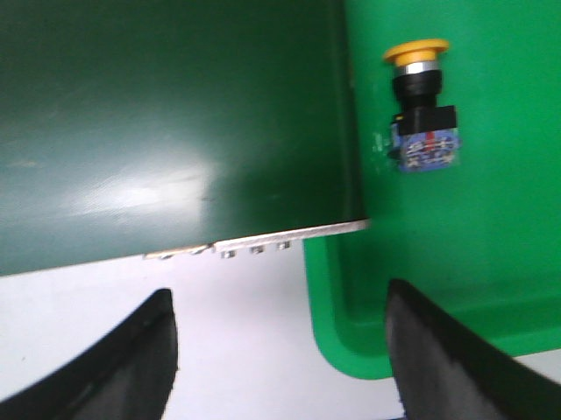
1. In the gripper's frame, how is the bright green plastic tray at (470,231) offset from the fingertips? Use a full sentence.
In the tool frame, the offset from the fingertips to the bright green plastic tray at (470,231) is 0.125 m right, 0.048 m down and 0.160 m forward.
